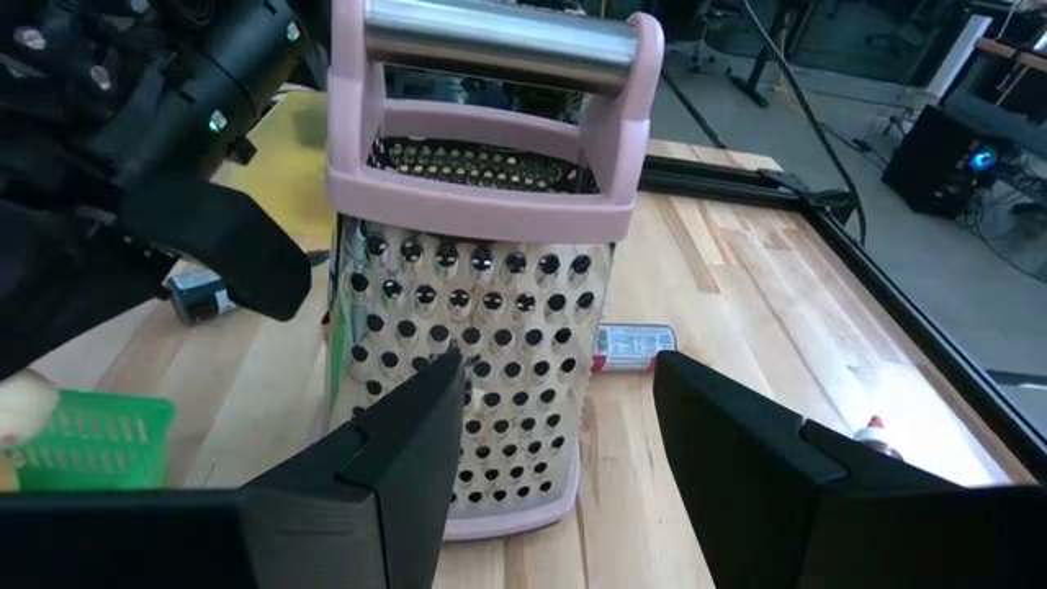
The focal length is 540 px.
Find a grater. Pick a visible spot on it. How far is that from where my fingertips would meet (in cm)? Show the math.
Where the fingertips would meet: pixel (573, 382), depth ~ 10.9 cm
Grater: pixel (481, 193), depth ~ 17.8 cm
Forward = object depth - fingertip depth = 17.8 - 10.9 = 6.9 cm
Right of the fingertips ~ -2.4 cm
Down from the fingertips ~ -5.1 cm
Straight-line distance = sqrt(forward**2 + right**2 + down**2) = sqrt(6.9**2 + (-2.4)**2 + (-5.1)**2) = 8.9 cm
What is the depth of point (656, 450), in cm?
36.1
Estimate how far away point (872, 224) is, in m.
2.852
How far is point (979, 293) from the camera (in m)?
2.439
